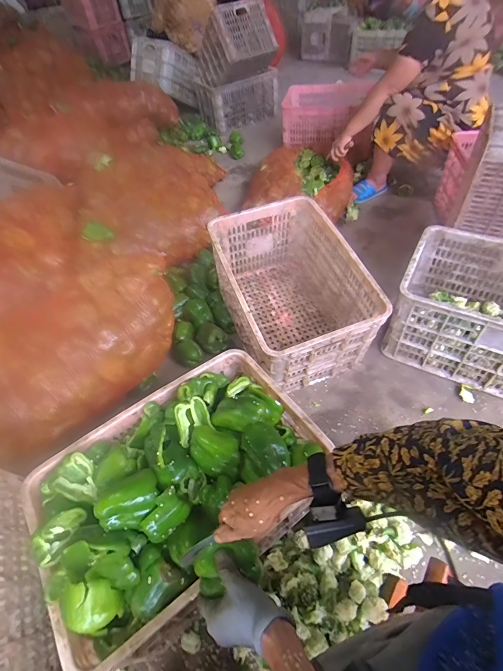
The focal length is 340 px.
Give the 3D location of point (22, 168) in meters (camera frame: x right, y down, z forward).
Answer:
(-1.218, -0.888, 1.792)

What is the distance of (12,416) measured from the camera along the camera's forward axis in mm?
815

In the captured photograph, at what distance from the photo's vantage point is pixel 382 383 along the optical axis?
3.720 feet

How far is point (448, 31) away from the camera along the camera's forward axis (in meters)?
1.451

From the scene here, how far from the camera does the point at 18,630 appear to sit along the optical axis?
0.565 m

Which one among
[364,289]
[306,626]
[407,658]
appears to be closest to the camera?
[407,658]

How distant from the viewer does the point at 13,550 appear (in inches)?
24.47

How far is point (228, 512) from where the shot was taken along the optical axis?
1.497ft

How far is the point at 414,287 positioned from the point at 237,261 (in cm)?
69.1

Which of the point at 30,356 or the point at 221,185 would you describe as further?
the point at 221,185

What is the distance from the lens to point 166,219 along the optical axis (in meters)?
1.536

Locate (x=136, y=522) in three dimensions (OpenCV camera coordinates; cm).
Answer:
(-18.8, 30.6, 55.4)

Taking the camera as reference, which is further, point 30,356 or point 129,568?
point 30,356

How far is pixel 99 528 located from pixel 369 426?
0.769m

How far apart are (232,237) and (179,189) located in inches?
23.89

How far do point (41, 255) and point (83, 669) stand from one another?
1.165m

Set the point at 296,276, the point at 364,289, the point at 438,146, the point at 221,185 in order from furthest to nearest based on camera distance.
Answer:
the point at 221,185
the point at 438,146
the point at 296,276
the point at 364,289

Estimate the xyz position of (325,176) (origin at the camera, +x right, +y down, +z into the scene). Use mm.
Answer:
(461, -990, 2108)

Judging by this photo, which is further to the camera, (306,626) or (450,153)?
(450,153)

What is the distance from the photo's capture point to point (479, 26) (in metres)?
1.647

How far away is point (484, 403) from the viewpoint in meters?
1.045

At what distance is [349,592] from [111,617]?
18.75 inches

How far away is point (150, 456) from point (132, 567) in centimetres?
17.4
